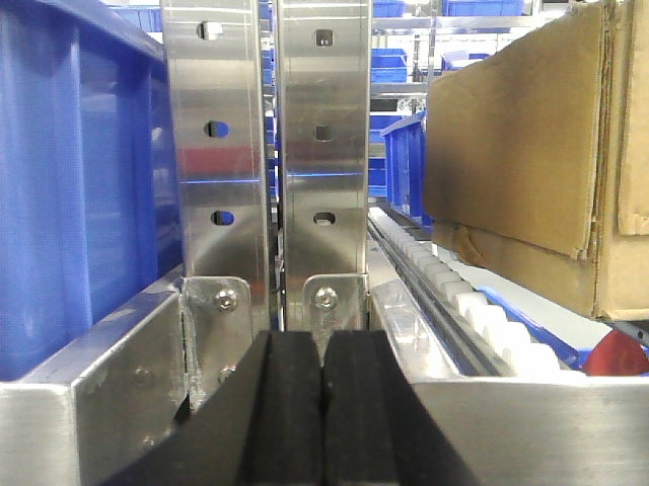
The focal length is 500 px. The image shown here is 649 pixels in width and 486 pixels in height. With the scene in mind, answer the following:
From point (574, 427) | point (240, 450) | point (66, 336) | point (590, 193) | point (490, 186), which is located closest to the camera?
point (240, 450)

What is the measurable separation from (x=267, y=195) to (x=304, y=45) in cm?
7.8

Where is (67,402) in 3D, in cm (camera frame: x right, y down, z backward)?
(-7.9, 5.9, -16.1)

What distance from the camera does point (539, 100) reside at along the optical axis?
1.173 ft

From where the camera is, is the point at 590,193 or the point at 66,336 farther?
the point at 590,193

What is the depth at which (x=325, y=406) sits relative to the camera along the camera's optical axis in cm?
8.3

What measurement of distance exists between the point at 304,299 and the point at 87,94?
0.488ft

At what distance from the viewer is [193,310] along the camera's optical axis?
0.277m

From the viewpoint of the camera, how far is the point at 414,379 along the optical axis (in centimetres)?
16.6

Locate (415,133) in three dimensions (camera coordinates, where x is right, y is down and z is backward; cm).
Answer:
(16.5, -14.1, -81.0)

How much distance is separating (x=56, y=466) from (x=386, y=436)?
0.134 m

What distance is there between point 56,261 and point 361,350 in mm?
181

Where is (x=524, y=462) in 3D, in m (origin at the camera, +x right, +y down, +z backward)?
(0.073, 0.084, -0.174)

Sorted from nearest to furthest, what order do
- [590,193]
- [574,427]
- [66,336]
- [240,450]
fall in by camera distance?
[240,450], [574,427], [66,336], [590,193]

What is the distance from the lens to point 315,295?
279 mm

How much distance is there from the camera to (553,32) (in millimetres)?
335

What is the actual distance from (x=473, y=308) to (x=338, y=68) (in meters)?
0.177

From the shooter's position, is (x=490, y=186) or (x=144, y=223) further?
(x=490, y=186)

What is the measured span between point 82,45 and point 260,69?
0.080 m

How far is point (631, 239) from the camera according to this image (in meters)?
0.295

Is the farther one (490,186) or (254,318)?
(490,186)

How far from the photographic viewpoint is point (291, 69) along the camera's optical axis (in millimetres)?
248

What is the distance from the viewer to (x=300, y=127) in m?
0.254
